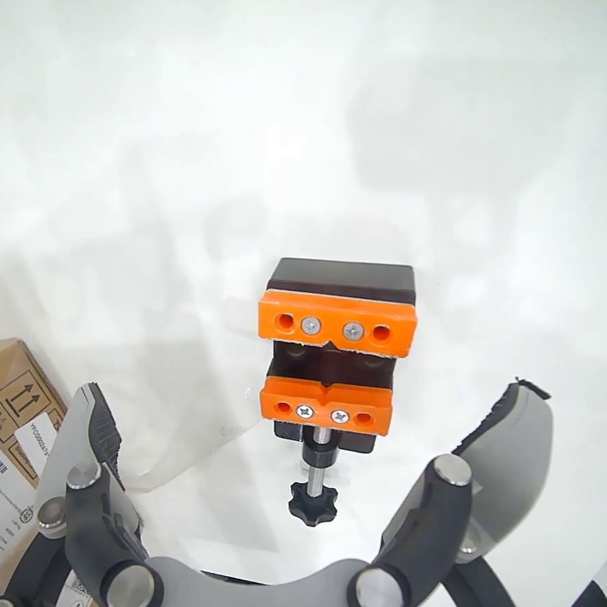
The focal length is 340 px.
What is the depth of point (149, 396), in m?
0.25
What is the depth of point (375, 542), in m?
0.27
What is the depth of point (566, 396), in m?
0.16
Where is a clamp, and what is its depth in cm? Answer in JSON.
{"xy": [339, 323], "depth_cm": 12.0}
